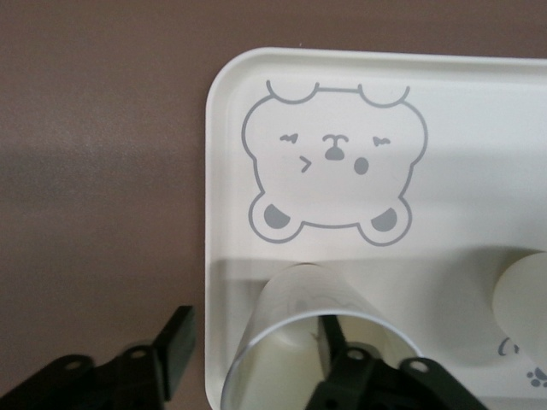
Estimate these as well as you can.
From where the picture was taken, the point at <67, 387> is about 10 cm away.
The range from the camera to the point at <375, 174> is 19 cm.
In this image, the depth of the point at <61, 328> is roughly 20 cm.
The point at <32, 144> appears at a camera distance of 19 cm.
